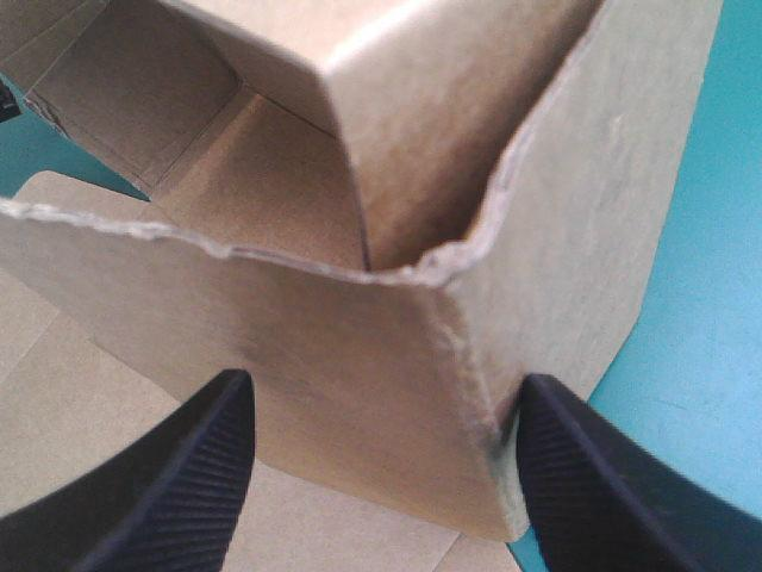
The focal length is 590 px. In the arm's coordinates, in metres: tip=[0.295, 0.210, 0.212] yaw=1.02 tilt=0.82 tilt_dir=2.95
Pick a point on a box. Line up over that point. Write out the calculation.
Box: pixel (389, 370)
Spot straight below the gripper: (386, 413)
Error right in the image ~ 0.009 m
Error up in the image ~ 0.003 m
Image right, in the arm's axes = (cos(yaw), sin(yaw)) = (cos(1.02), sin(1.02)) = (0.523, 0.852)
Image up, in the arm's axes = (-sin(yaw), cos(yaw)) = (-0.852, 0.523)
Move = error right * image right + error up * image up = 0.009 * (0.523, 0.852) + 0.003 * (-0.852, 0.523) = (0.002, 0.009) m
Goal = tip + move = (0.295, 0.210) + (0.002, 0.009) = (0.297, 0.219) m
Length of the move = sqrt(0.002**2 + 0.009**2) = 0.009 m
Lined up before the move (within 0.02 m)? 0.009 < 0.02, so yes
